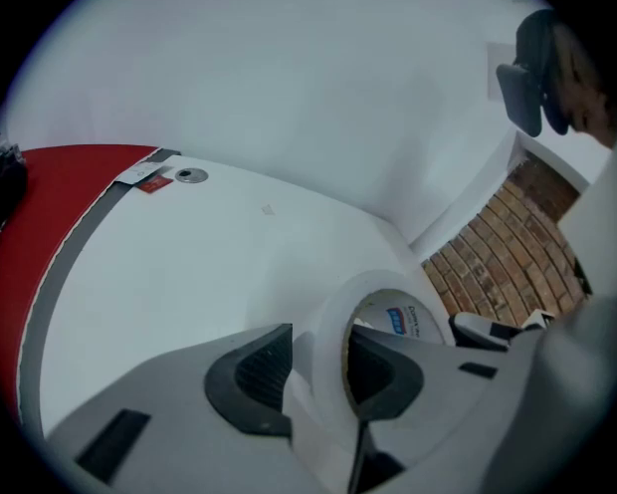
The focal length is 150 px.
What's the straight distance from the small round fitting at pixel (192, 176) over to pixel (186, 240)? 19cm
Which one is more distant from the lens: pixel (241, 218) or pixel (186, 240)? pixel (241, 218)
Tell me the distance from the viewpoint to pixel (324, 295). 23cm
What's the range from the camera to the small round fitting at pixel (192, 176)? 27cm
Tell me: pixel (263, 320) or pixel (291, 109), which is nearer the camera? pixel (263, 320)
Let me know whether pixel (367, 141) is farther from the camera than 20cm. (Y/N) Y
